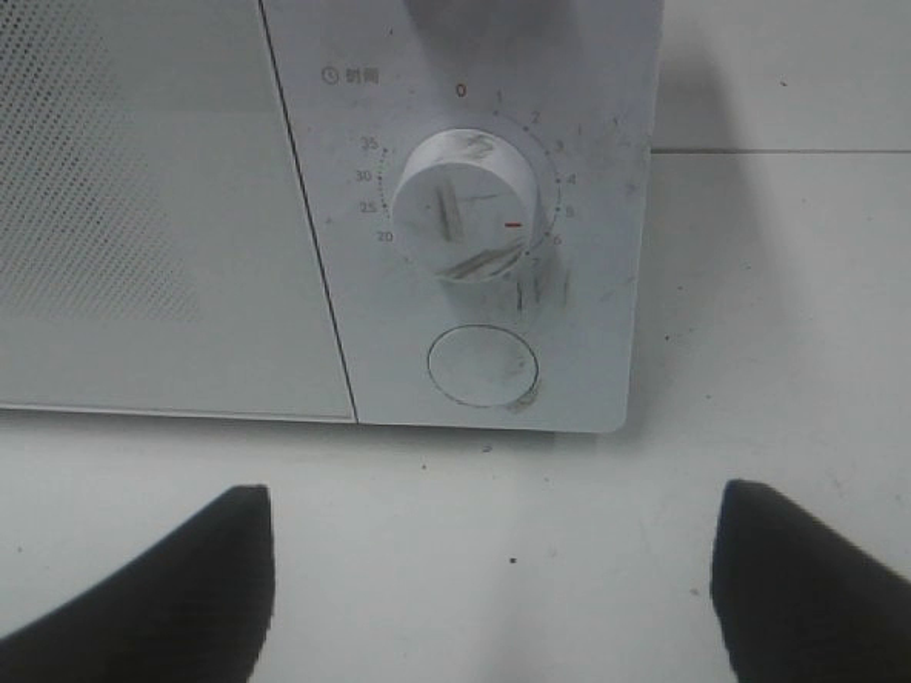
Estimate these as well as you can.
Tell me the sideways offset of the timer dial relative to the end effector. I need it in mm.

Left by 6 millimetres.

The round button within 58 millimetres of the fingers' ends? Answer yes or no.

No.

how far in front of the tool tip is the timer dial, along the approach
I need it in mm.

90 millimetres.

To have my jaws aim straight at the timer dial, which way in my camera view: up or down?

Up.

